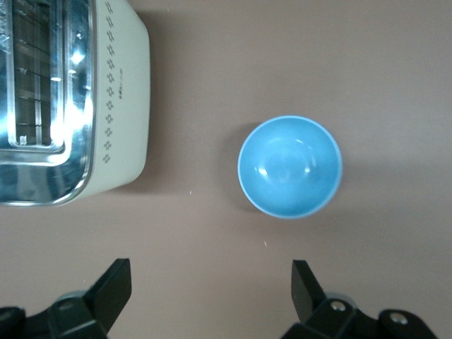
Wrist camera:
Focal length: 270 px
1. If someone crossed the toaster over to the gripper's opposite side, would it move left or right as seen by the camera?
right
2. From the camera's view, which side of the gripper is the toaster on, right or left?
left
